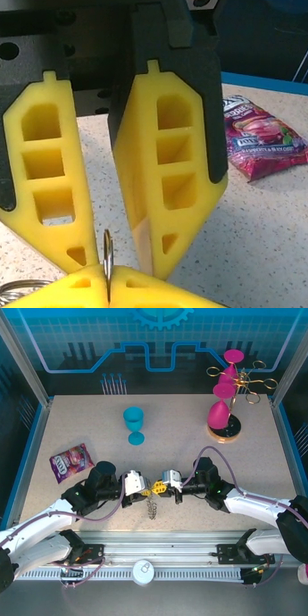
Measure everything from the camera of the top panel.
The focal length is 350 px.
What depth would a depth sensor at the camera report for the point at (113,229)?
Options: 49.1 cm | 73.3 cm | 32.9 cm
32.9 cm
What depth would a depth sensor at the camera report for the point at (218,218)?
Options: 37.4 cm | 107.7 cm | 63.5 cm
37.4 cm
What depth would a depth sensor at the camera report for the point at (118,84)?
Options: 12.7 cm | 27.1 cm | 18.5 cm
12.7 cm
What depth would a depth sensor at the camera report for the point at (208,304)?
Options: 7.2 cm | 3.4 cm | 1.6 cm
7.2 cm
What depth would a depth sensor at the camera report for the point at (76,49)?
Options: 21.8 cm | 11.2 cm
11.2 cm
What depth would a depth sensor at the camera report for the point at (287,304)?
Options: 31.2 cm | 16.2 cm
31.2 cm
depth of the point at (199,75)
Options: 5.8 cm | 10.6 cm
10.6 cm
